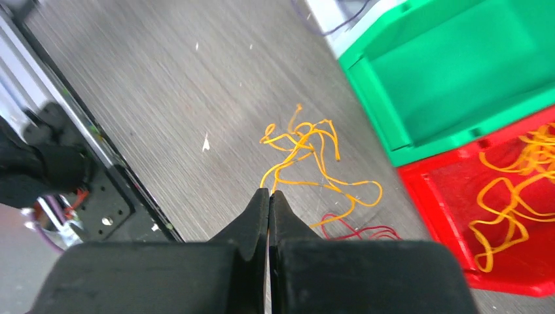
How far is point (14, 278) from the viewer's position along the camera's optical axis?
39.8 centimetres

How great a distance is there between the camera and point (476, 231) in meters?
0.275

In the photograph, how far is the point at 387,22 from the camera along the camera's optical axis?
226 mm

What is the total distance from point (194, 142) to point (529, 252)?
347 mm

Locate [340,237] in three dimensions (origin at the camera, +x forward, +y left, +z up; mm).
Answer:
(309, -72, -84)

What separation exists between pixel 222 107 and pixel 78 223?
25.0 centimetres

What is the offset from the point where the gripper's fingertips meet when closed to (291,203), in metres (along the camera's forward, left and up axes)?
(0.171, -0.023, -0.030)

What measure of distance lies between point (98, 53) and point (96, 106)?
0.072 metres

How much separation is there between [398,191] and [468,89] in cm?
12.2

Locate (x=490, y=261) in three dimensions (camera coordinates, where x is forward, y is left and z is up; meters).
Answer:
(0.248, -0.191, -0.089)

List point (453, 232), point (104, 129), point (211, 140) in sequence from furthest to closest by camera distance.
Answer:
point (104, 129) → point (211, 140) → point (453, 232)

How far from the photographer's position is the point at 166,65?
355 millimetres

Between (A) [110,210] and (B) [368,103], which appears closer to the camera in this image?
(B) [368,103]

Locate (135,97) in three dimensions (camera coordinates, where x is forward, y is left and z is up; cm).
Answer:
(36.5, 17.9, 8.2)

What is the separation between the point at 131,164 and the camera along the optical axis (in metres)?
0.366

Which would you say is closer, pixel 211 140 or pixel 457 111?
pixel 457 111

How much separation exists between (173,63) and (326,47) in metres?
0.189

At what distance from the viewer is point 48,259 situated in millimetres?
388

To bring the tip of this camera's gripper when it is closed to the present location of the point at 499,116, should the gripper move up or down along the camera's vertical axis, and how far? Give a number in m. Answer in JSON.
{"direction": "up", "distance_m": 0.051}

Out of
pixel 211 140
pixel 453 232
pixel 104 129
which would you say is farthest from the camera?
pixel 104 129

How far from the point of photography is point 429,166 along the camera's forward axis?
0.238 metres

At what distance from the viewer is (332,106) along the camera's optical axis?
0.311 metres

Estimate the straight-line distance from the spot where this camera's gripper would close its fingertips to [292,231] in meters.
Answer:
0.063

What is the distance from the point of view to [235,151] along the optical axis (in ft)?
1.100

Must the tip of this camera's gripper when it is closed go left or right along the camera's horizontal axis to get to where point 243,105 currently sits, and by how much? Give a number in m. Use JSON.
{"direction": "left", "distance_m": 0.033}

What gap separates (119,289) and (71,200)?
16.83 inches
